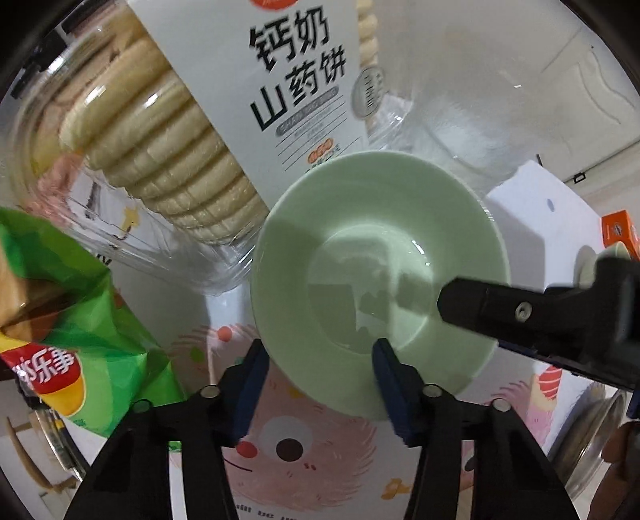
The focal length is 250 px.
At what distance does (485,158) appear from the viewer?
86 mm

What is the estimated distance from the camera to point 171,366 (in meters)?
0.100

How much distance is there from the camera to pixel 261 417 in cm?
14.4

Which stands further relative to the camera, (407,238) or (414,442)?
(407,238)

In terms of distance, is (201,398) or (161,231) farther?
(161,231)

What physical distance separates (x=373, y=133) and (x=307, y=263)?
10.5 centimetres

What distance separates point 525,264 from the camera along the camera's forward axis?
15.8 cm

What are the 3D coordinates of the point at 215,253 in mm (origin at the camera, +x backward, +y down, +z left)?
(-149, -18, 69)

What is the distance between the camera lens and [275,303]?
10.3 cm

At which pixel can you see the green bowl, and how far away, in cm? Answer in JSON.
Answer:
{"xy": [380, 276], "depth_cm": 14.9}

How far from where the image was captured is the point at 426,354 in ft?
0.406

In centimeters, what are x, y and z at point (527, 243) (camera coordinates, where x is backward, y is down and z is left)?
(-16.0, -3.4, -18.3)

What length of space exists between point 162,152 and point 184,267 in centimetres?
10.2

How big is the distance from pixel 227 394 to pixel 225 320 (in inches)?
3.18

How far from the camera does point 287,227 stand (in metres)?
0.104

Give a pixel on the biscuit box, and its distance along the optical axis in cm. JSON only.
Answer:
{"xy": [224, 132], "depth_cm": 7.0}

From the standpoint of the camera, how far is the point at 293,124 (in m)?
0.092

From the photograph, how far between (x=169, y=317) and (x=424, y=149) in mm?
191
